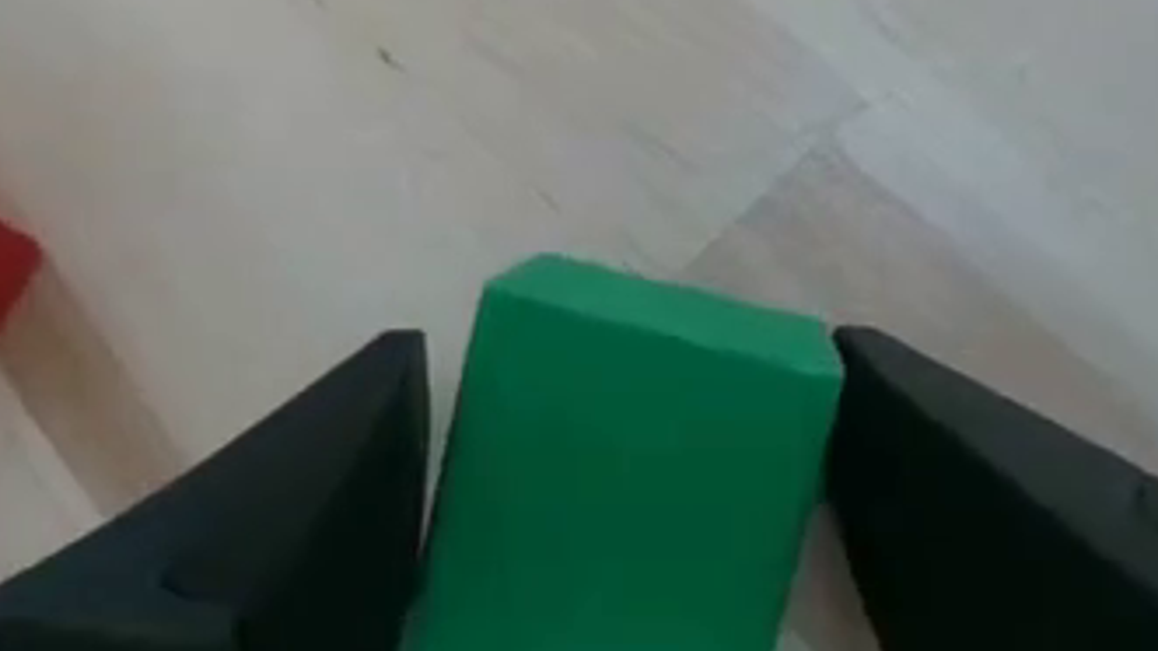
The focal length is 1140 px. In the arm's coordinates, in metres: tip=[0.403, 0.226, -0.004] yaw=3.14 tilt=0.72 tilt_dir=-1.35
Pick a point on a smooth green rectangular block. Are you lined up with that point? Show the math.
Smooth green rectangular block: pixel (596, 533)
Spot straight below the gripper: (633, 378)
Gap right in the picture ≈ -0.002 m
Gap up in the picture ≈ -0.015 m
Picture right, in the arm's axes = (cos(yaw), sin(yaw)) = (cos(3.14), sin(3.14)) = (-1.000, 0.002)
Picture up, in the arm's axes = (-sin(yaw), cos(yaw)) = (-0.002, -1.000)
Move = gap right · picture right + gap up · picture up = -0.002 · (-1.000, 0.002) + (-0.015) · (-0.002, -1.000) = (0.002, 0.015) m
Goal = tip + move = (0.403, 0.226) + (0.002, 0.015) = (0.405, 0.241) m
Length of the move = √(0.002² + 0.015²) = 0.015 m
Lined up (within 0.02 m)? 0.015 < 0.02, so yes
